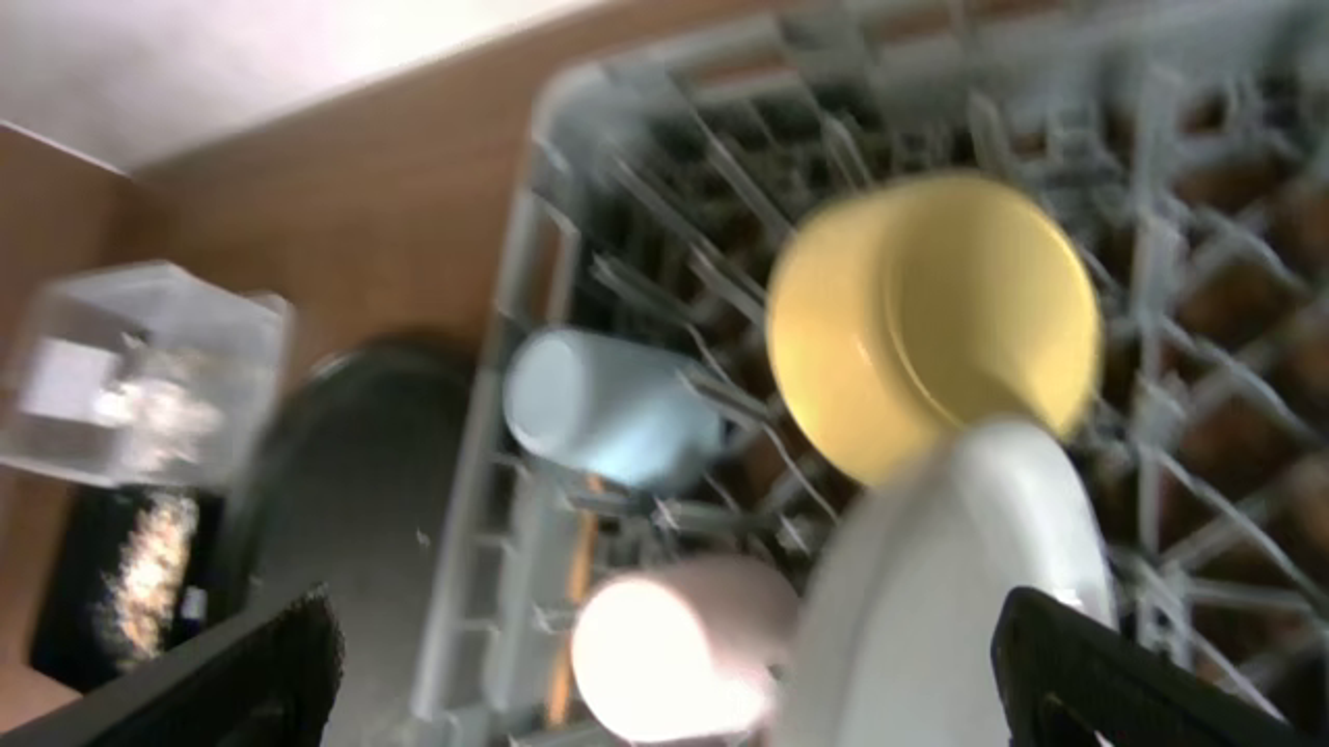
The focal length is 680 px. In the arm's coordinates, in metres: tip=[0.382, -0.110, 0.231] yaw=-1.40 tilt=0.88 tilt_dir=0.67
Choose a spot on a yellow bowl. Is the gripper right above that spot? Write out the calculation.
Yellow bowl: pixel (935, 328)
Where the gripper would land: (930, 602)
Offset right in the image ~ 0.026 m
Offset up in the image ~ 0.083 m
Image right, in the arm's axes = (cos(yaw), sin(yaw)) = (cos(-1.40), sin(-1.40)) = (0.170, -0.985)
Image up, in the arm's axes = (-sin(yaw), cos(yaw)) = (0.985, 0.170)
Move = offset right * image right + offset up * image up = 0.026 * (0.170, -0.985) + 0.083 * (0.985, 0.170) = (0.086, -0.011) m
New position = tip + move = (0.382, -0.110) + (0.086, -0.011) = (0.468, -0.121) m
Distance to move = sqrt(0.086**2 + (-0.011)**2) = 0.087 m
Lined up (within 0.02 m)? 0.087 >= 0.02, so no
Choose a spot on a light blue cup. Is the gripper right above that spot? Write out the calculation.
Light blue cup: pixel (607, 416)
Where the gripper would land: (930, 602)
Offset right in the image ~ -0.109 m
Offset up in the image ~ 0.075 m
Image right, in the arm's axes = (cos(yaw), sin(yaw)) = (cos(-1.40), sin(-1.40)) = (0.170, -0.985)
Image up, in the arm's axes = (-sin(yaw), cos(yaw)) = (0.985, 0.170)
Move = offset right * image right + offset up * image up = -0.109 * (0.170, -0.985) + 0.075 * (0.985, 0.170) = (0.055, 0.120) m
New position = tip + move = (0.382, -0.110) + (0.055, 0.120) = (0.437, 0.010) m
Distance to move = sqrt(0.055**2 + 0.120**2) = 0.132 m
Lined up (within 0.02 m)? 0.132 >= 0.02, so no
